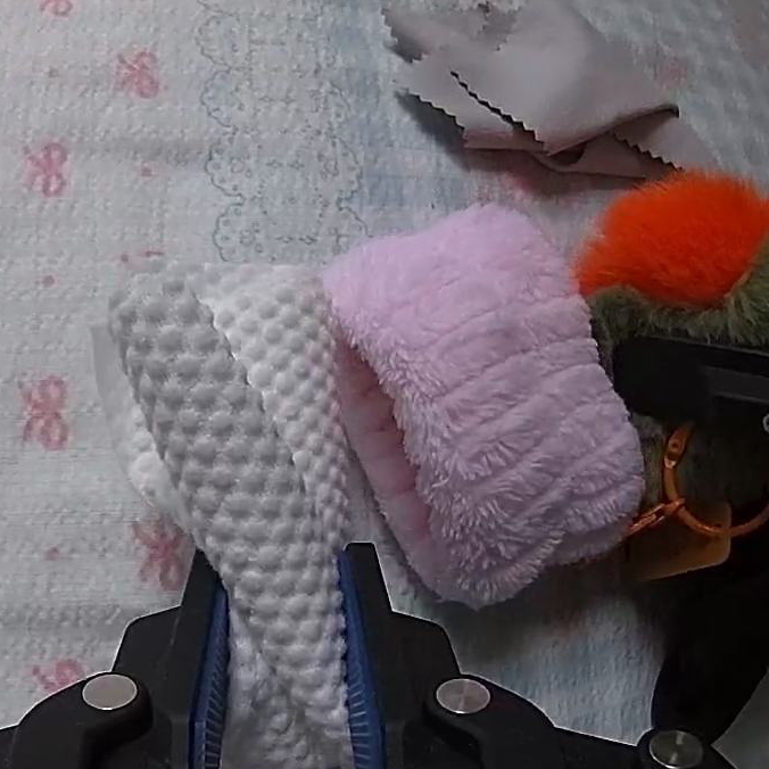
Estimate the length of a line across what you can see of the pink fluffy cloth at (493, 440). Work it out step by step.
Actual span: about 7.0 cm
Endpoints: (414, 233), (542, 569)
Apparent span = sqrt((542 - 414)^2 + (569 - 233)^2) = 360 px
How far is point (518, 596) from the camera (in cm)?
15.6
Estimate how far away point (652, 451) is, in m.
0.129
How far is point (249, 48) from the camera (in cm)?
18.1
